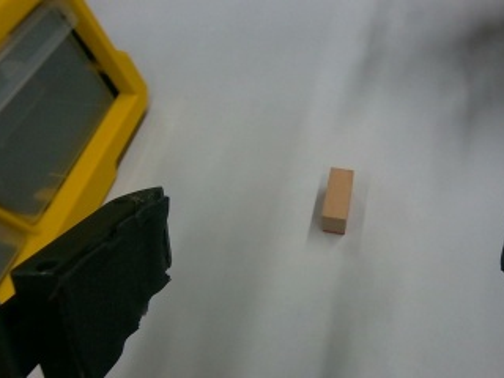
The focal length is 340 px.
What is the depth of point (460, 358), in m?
0.183
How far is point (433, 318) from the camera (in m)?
0.194
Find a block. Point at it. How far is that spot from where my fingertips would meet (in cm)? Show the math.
Where the fingertips would meet: pixel (333, 211), depth ≈ 11.4 cm
Block: pixel (337, 200), depth ≈ 20.7 cm
Forward = object depth − fingertip depth = 20.7 − 11.4 = 9.3 cm
Right of the fingertips ≈ 1.1 cm
Down from the fingertips ≈ -0.1 cm
Total distance = √(forward² + right² + down²) = √(9.3² + 1.1² + (-0.1)²) = 9.4 cm
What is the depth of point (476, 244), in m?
0.214
